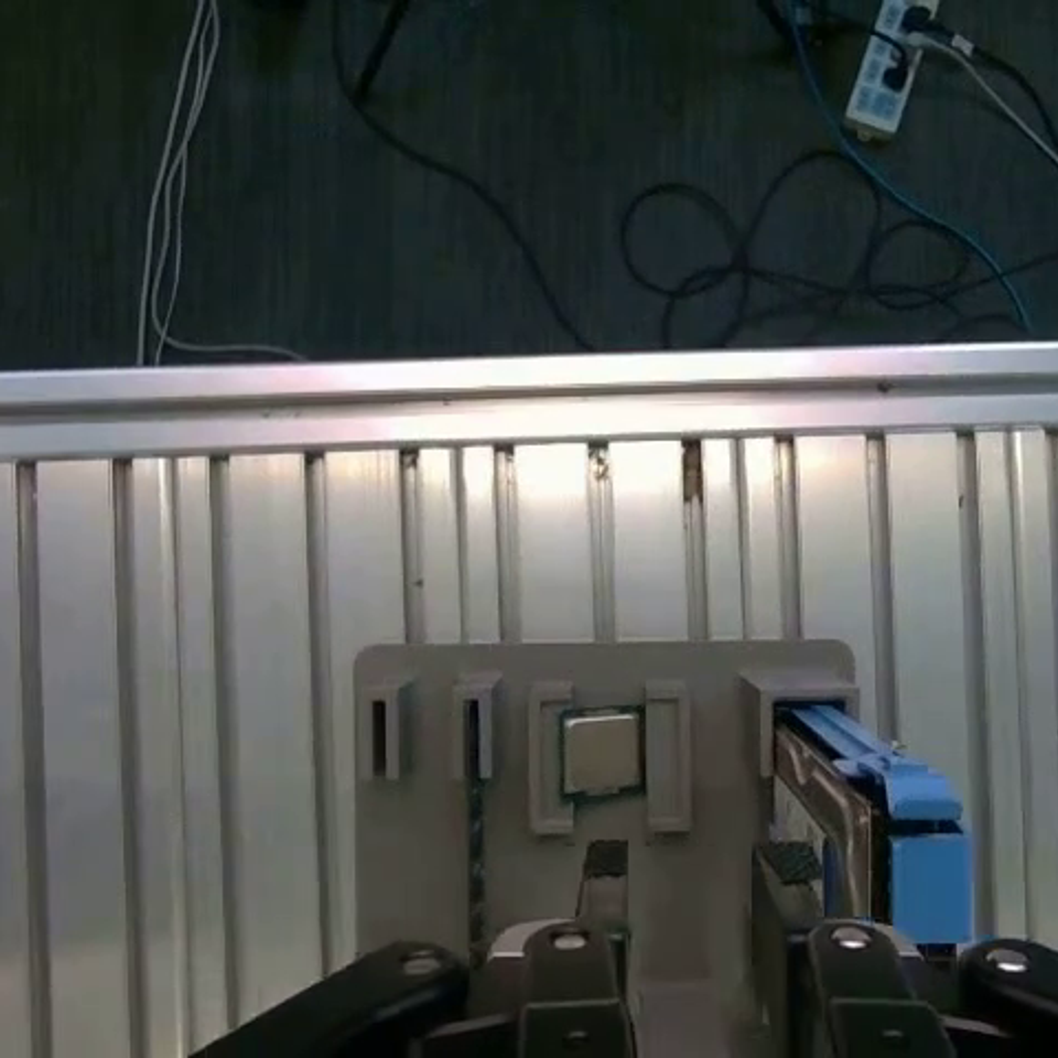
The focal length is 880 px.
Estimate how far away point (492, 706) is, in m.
0.342
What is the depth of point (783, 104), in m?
1.238
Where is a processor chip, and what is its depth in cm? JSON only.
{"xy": [598, 757], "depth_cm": 35.2}
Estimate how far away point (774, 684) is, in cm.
33.9
